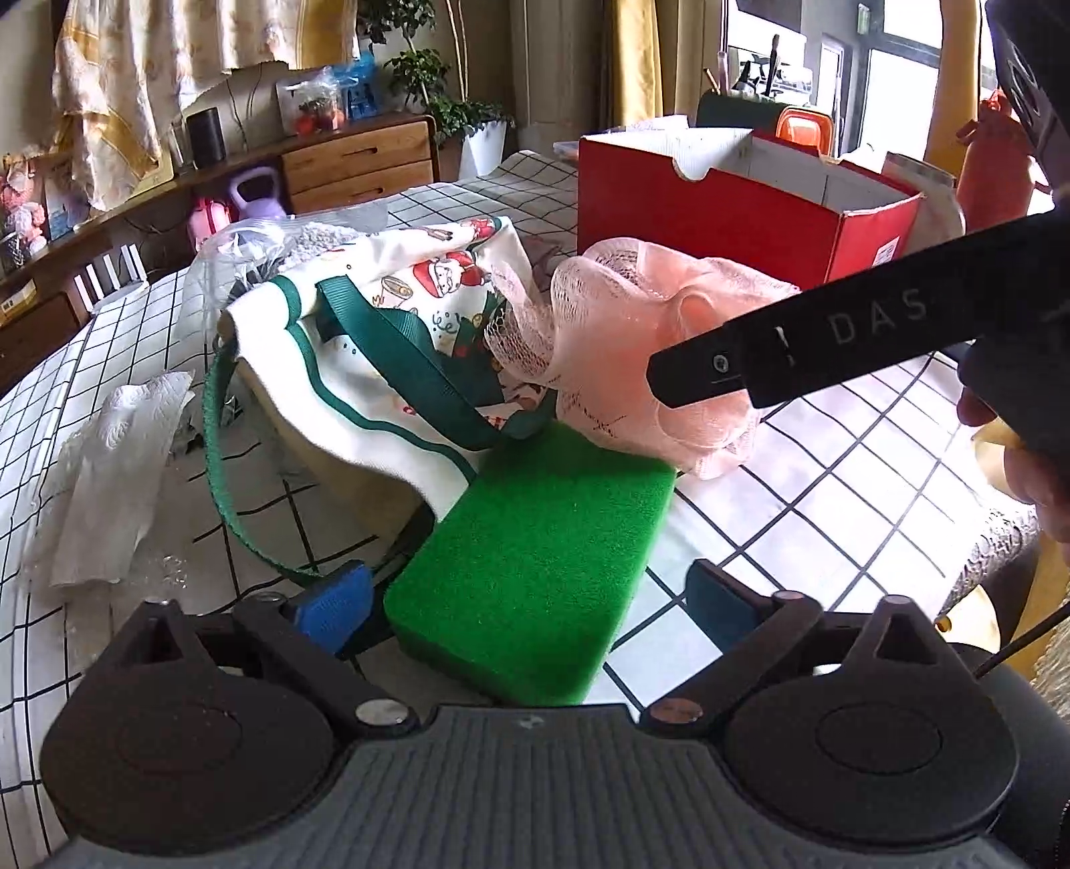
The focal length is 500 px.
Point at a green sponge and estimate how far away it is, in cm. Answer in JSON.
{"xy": [514, 599], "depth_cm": 15.0}
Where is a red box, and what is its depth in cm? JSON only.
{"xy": [770, 206], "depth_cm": 24.1}
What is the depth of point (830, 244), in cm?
22.1
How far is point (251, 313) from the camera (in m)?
0.144
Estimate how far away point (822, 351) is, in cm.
10.2
